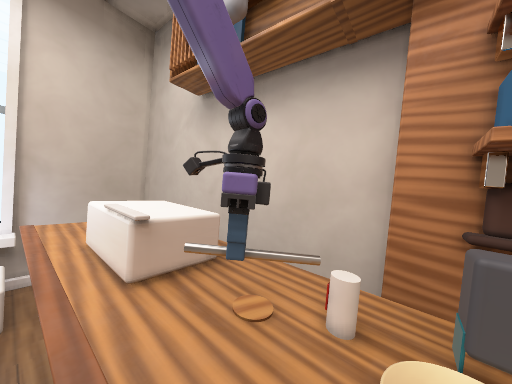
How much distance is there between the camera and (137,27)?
228.8 cm

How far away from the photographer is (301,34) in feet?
3.220

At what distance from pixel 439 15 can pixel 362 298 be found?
988mm

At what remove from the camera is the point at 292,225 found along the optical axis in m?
1.214

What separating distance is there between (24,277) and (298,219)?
2376mm

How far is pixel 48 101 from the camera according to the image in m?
1.803

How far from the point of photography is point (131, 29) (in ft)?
7.365

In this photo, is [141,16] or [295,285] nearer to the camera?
[295,285]

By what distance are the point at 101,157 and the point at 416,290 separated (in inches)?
107.16

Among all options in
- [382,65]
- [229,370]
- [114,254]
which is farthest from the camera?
[382,65]

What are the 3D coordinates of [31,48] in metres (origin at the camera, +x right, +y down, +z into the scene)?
(-1.892, -1.210, 1.699)

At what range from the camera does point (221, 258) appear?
79.8 cm

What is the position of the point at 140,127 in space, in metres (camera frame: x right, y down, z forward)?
(-1.377, -0.769, 2.404)

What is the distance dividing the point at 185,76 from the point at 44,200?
1724 mm

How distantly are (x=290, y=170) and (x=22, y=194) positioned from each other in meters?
2.278

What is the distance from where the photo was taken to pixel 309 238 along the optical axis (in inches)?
45.08

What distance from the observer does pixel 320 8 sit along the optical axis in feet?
2.736

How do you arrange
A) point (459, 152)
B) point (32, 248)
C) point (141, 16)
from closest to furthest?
point (459, 152) → point (32, 248) → point (141, 16)

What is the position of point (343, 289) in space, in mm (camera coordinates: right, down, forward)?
(180, 200, 415)

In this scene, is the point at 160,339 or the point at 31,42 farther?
the point at 31,42

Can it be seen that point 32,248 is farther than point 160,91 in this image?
No

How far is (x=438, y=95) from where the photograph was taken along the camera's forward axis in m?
0.699
